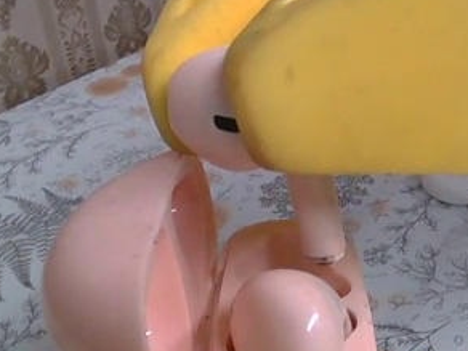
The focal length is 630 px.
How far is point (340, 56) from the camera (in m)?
0.065
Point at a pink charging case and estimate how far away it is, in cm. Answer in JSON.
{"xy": [137, 289], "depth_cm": 5.9}
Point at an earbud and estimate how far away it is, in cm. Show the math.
Location: (290, 318)
Endpoints: (231, 342), (343, 342)
Size in pixels = 343 - 231 = 112 px
True size ~ 1.2 cm
Distance = focal length * true size / size in pixels = 630 * 1.2 / 112 = 6.8 cm
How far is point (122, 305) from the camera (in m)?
0.059
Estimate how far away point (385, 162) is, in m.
0.069
